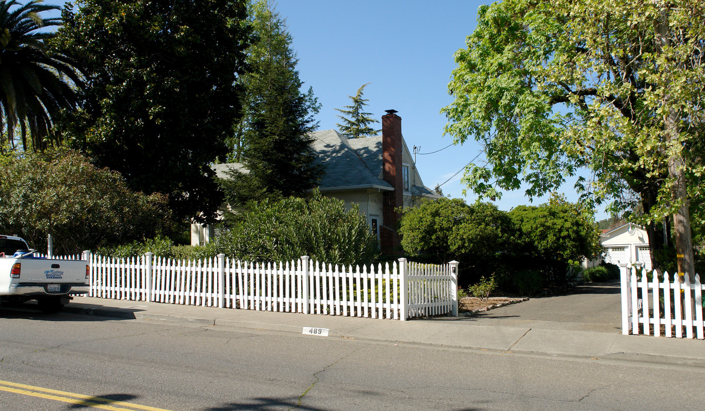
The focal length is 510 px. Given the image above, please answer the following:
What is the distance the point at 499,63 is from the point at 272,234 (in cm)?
737

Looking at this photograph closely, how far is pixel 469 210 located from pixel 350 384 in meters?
12.2

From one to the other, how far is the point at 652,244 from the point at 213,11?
1944cm

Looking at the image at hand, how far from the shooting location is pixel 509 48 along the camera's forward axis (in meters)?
13.3

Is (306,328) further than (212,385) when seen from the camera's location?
Yes

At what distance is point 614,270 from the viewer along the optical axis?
114ft

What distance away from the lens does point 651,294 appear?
43.7ft

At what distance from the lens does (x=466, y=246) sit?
54.5ft

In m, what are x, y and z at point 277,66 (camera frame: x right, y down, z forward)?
(-3.61, -6.68, 24.31)

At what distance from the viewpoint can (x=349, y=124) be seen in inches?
2090

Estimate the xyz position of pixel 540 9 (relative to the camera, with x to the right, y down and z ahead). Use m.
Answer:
(4.68, -4.86, 12.59)

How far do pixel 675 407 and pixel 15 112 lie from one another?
23046 millimetres

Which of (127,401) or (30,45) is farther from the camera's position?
(30,45)

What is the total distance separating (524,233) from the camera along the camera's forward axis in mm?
19391

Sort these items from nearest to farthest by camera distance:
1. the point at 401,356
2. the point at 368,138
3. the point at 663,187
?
the point at 401,356 → the point at 663,187 → the point at 368,138

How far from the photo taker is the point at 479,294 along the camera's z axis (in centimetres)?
1684

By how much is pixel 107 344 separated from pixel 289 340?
2854 mm

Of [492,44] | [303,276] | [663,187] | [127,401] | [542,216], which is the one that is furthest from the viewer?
[542,216]

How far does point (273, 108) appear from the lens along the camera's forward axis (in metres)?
22.1

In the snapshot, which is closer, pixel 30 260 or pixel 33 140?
pixel 30 260

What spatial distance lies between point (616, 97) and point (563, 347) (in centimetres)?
489

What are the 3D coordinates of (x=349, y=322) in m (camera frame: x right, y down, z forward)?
(-0.05, 2.31, 10.01)

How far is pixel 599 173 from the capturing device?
34.0ft
